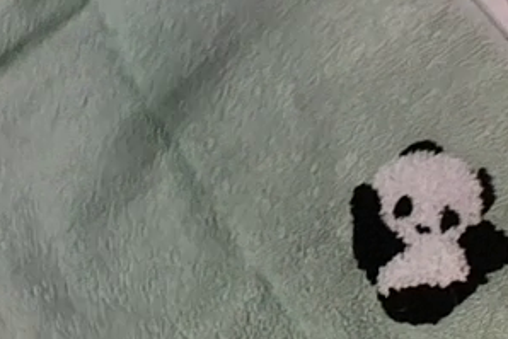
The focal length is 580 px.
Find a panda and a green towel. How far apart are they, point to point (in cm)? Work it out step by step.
Panda: pixel (428, 249), depth ~ 20.4 cm
Green towel: pixel (181, 75), depth ~ 23.7 cm
Difference in the image plane ~ 11.5 cm
Depth difference = 23.7 - 20.4 = 3.3 cm
Straight-line distance = sqrt(difference in the image plane**2 + depth difference**2) = sqrt(11.5**2 + 3.3**2) = 12.0 cm
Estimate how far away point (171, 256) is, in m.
0.224
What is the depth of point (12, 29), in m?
0.260
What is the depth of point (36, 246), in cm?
23.7
